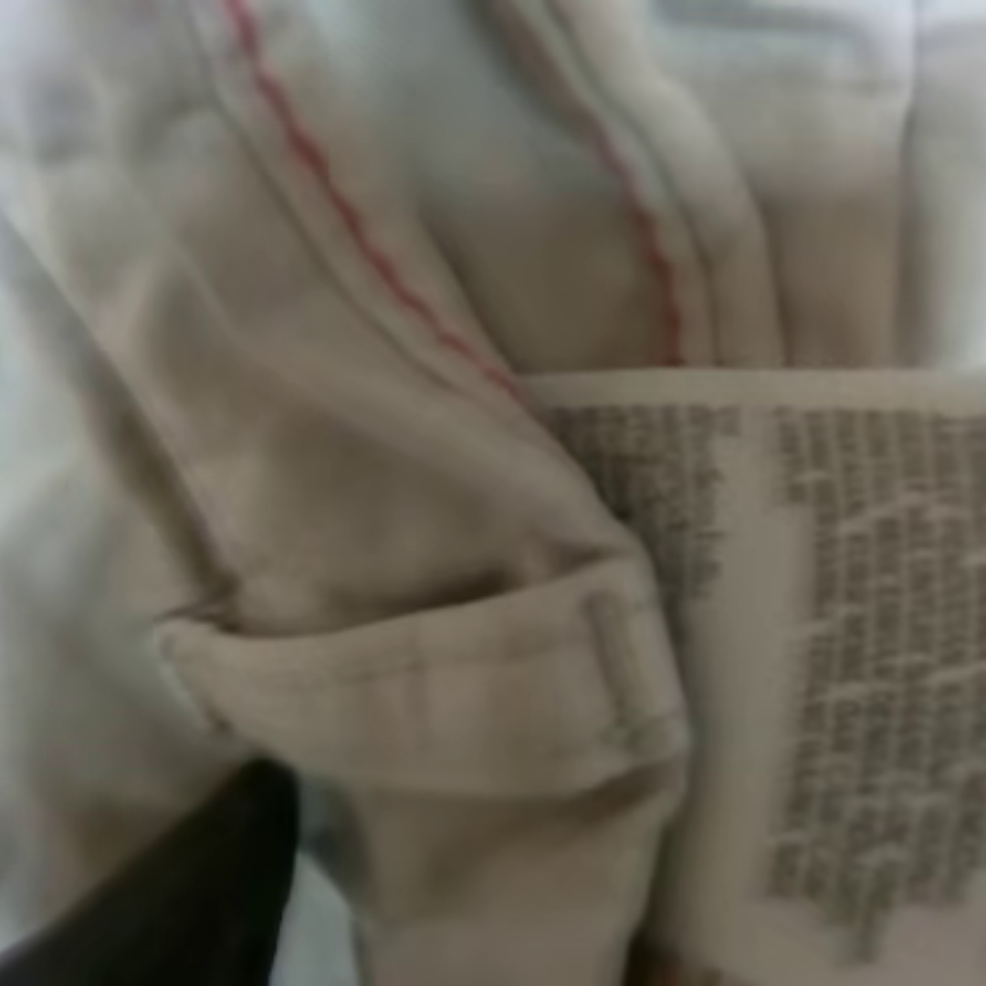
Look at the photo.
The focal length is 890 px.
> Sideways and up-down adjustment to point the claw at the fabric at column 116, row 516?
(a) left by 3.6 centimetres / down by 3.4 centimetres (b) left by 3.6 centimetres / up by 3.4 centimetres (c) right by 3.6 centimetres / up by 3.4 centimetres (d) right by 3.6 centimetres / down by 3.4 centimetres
(b) left by 3.6 centimetres / up by 3.4 centimetres
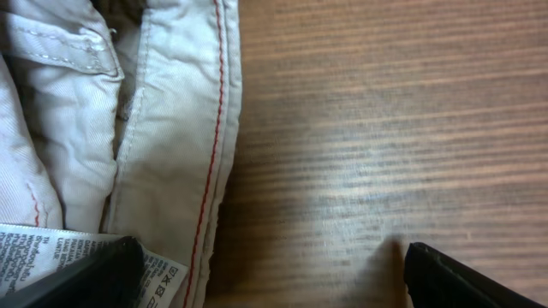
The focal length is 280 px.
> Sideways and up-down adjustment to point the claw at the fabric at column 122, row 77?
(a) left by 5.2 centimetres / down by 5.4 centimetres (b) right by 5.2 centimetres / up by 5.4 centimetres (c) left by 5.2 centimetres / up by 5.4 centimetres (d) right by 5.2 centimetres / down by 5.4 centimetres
(c) left by 5.2 centimetres / up by 5.4 centimetres
